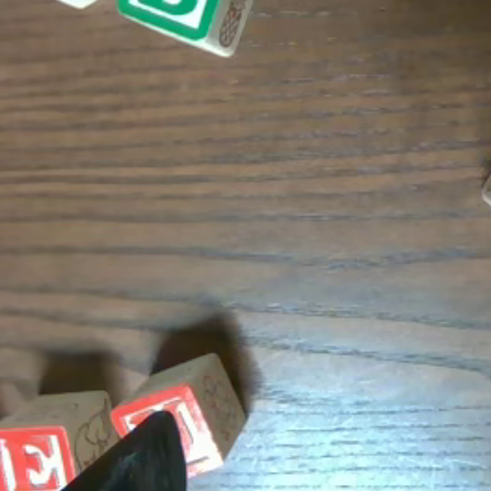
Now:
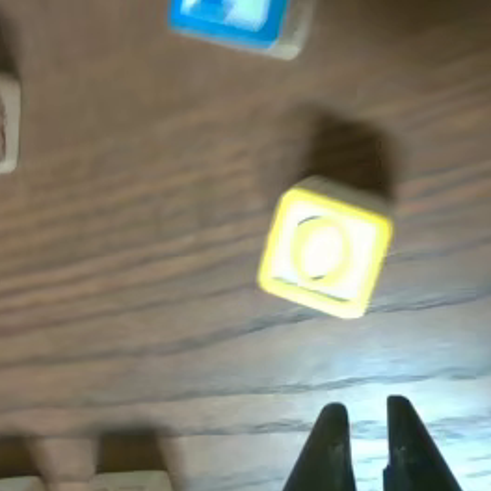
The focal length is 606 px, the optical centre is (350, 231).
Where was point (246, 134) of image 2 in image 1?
[472, 70]
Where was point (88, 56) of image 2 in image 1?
out of view
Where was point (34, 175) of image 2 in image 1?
[247, 68]
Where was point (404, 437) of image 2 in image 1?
on the gripper
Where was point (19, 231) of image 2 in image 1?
[216, 120]
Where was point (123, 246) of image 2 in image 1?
[321, 154]
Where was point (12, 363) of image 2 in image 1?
[170, 250]
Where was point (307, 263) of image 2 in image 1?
out of view
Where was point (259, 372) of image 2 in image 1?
[424, 302]
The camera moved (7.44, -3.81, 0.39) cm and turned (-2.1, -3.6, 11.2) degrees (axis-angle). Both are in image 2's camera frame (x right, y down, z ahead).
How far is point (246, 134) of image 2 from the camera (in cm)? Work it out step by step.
Match in image 1: (472, 70)
Lens distortion: small
Without the rotation = (472, 70) rotated by (2.1, 3.6, -11.2) degrees = (477, 19)
Shift in x = 477 - 246 = 231 px
Pixels from centre = 477 - 350 = 127 px
Depth = (focal length * move right - pixels from centre * move ahead) / shift = (606 * 7.44 - 127 * 0.39) / 231 = (4508.64 - 49.53) / 231 = 4459.11 / 231 = 19.3 cm
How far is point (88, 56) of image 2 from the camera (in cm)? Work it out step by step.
Match in image 1: out of view, so can't triangulate
Depth ≈ 19.4 cm
